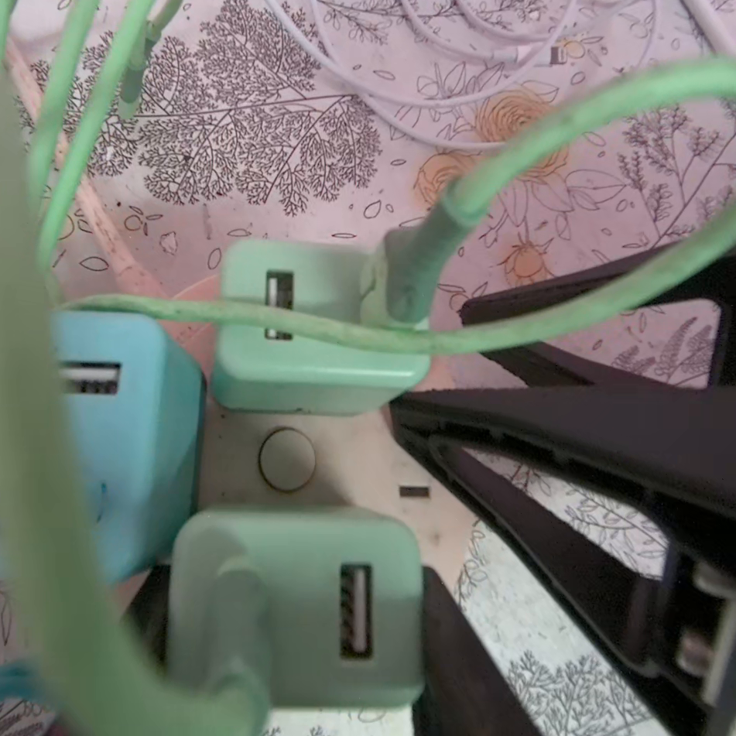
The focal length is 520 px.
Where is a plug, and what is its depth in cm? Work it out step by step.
Pixel: (298, 588)
Edge pixels: (168, 607), (422, 607)
Apparent size = 422 − 168 = 254 px
Real size ≈ 3.8 cm
Depth = focal length × real size / apparent size = 520 × 3.8 / 254 = 7.8 cm
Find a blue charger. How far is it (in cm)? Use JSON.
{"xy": [133, 381], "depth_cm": 9.2}
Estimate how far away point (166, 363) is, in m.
0.097
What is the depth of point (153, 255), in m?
0.171
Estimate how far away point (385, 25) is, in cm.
21.4
